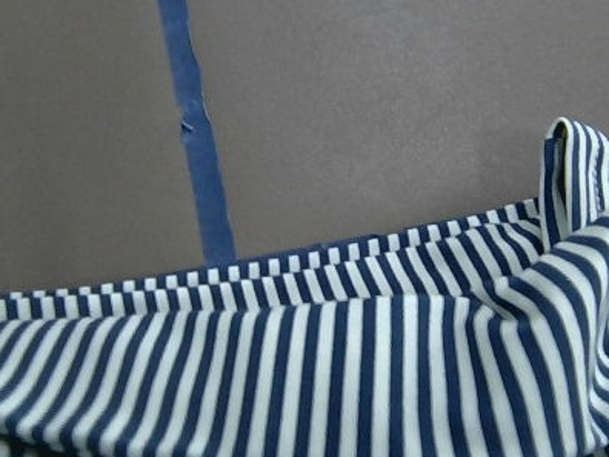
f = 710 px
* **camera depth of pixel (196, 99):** 23.9 centimetres.
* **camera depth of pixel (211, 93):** 24.0 centimetres.
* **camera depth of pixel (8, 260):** 21.8 centimetres.
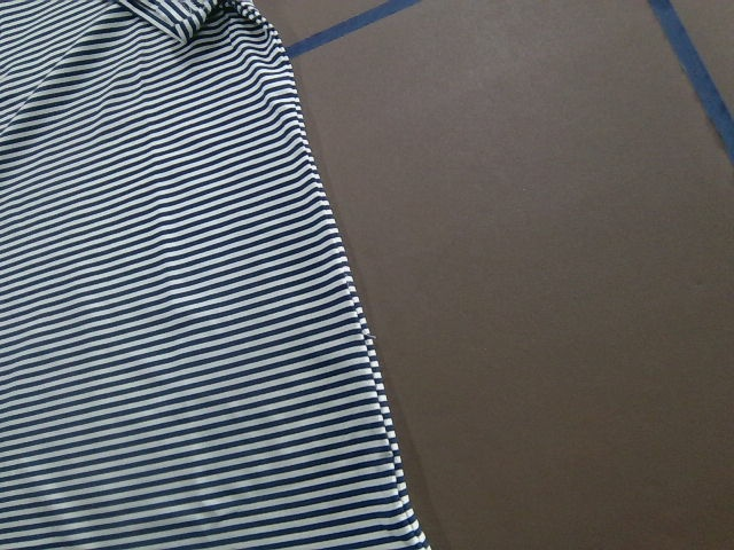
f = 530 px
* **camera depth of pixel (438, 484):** 27.1 centimetres.
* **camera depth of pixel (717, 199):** 26.5 centimetres.
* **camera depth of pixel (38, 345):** 34.6 centimetres.
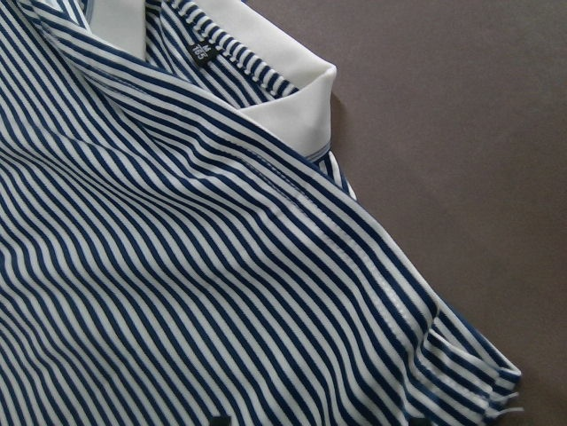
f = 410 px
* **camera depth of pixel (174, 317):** 19.8 centimetres.
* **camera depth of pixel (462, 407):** 16.5 centimetres.
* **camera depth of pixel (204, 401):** 18.7 centimetres.
